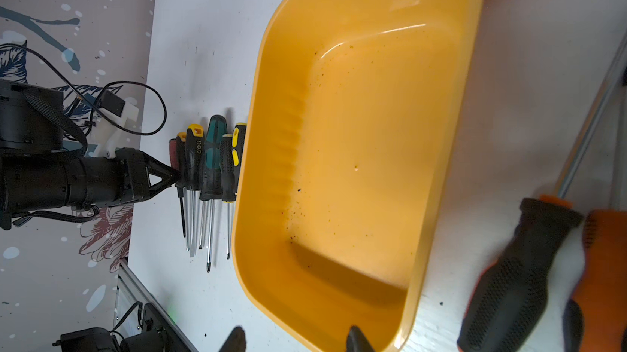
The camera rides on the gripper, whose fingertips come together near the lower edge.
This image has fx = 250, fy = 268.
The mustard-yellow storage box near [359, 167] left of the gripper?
no
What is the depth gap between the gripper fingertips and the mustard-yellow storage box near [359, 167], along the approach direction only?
approximately 14.5 centimeters
